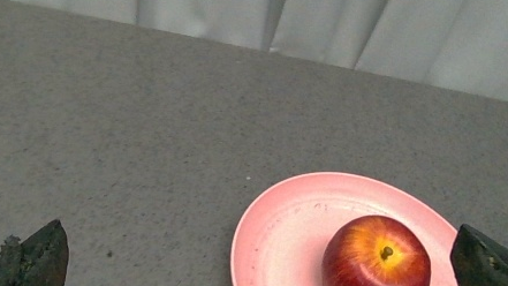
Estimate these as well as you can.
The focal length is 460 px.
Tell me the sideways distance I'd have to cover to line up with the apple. 10.8 cm right
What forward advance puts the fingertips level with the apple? approximately 16.6 cm
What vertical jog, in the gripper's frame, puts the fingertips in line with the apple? 16.9 cm down
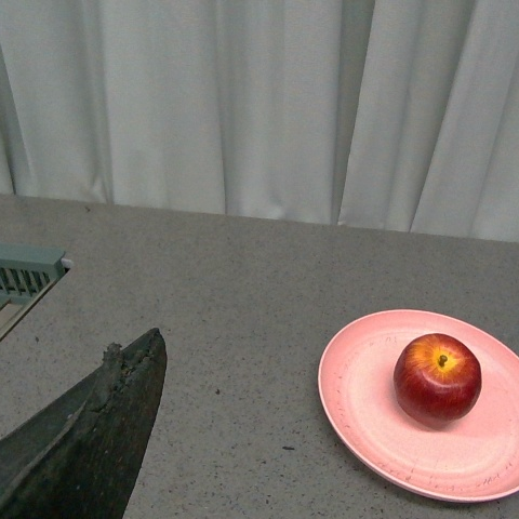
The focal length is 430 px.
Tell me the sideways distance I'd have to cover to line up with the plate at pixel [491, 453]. 16.4 cm right
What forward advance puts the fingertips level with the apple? approximately 19.6 cm
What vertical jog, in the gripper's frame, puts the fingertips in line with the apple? 21.1 cm down
